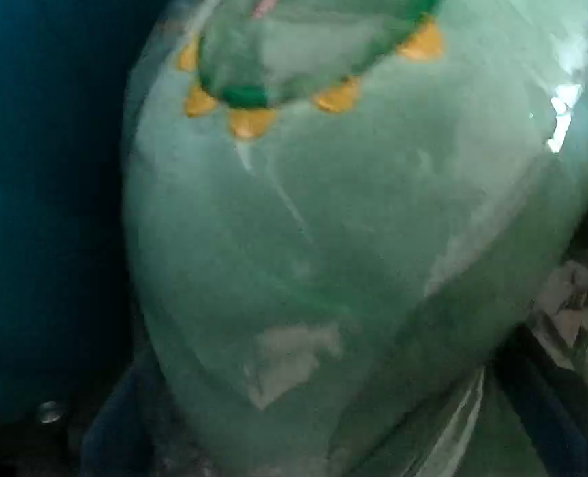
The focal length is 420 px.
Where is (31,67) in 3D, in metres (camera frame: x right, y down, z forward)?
(-0.085, -0.052, 0.106)

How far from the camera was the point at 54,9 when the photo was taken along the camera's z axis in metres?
0.109

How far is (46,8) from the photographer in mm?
105

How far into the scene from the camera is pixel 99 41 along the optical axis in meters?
0.135

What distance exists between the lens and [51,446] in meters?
0.066

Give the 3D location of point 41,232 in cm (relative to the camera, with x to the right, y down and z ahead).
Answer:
(-8.3, -0.1, 12.0)

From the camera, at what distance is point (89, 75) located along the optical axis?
0.444 ft

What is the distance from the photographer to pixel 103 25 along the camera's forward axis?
13.4cm

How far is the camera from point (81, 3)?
119 millimetres

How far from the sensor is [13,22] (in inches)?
3.65

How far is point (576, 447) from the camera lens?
0.062 m

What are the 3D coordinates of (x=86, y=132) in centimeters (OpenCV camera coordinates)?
(-7.8, -3.8, 14.0)
